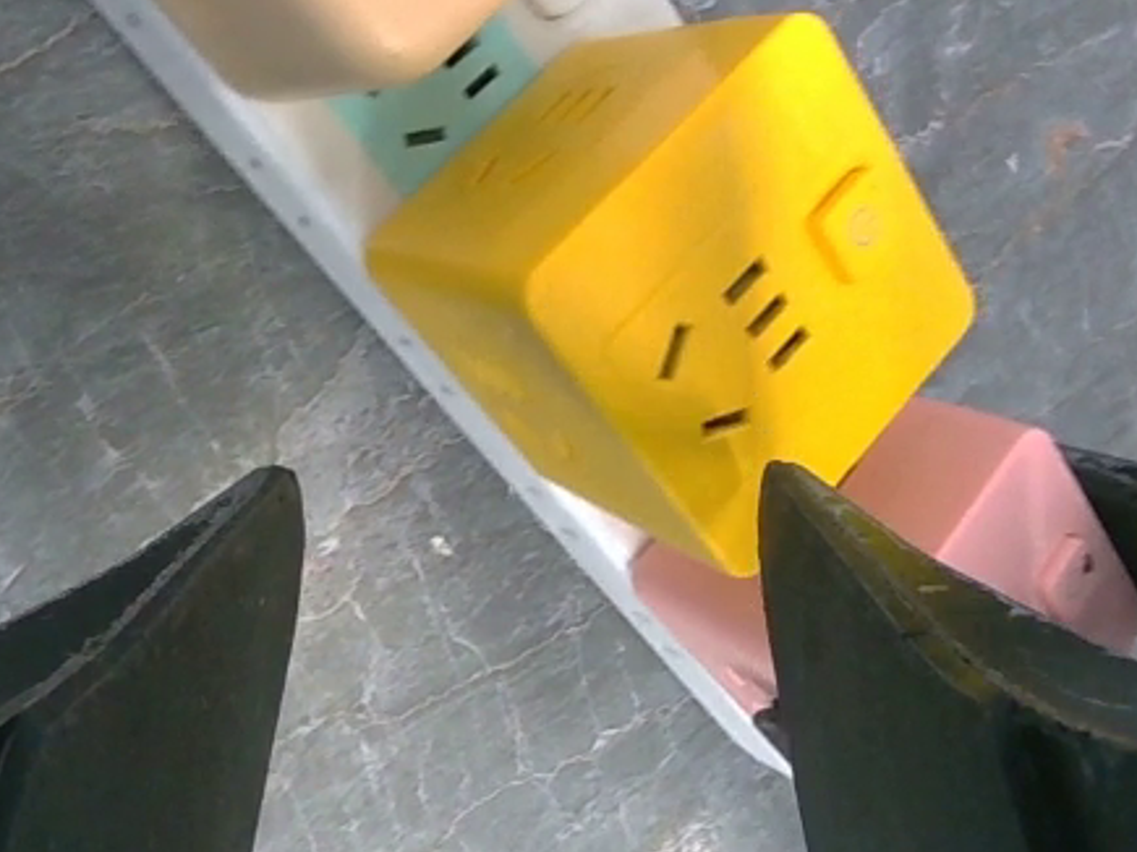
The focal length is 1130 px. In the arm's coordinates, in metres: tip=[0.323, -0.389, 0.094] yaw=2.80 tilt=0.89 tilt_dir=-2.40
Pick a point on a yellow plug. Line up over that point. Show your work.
Yellow plug: pixel (670, 286)
Spot straight below the gripper: (319, 407)
Gap right in the picture: about 0.016 m
Gap up in the picture: about 0.028 m
Picture right, in the arm's axes = (cos(yaw), sin(yaw)) = (cos(2.80), sin(2.80)) = (-0.942, 0.335)
Picture up, in the arm's axes = (-sin(yaw), cos(yaw)) = (-0.335, -0.942)
Move = gap right * picture right + gap up * picture up = 0.016 * (-0.942, 0.335) + 0.028 * (-0.335, -0.942) = (-0.024, -0.021) m
Target = tip + move = (0.323, -0.389) + (-0.024, -0.021) = (0.299, -0.410) m
Length of the move = sqrt((-0.024)^2 + (-0.021)^2) = 0.032 m
Lined up already (within 0.02 m)? 0.032 >= 0.02, so no
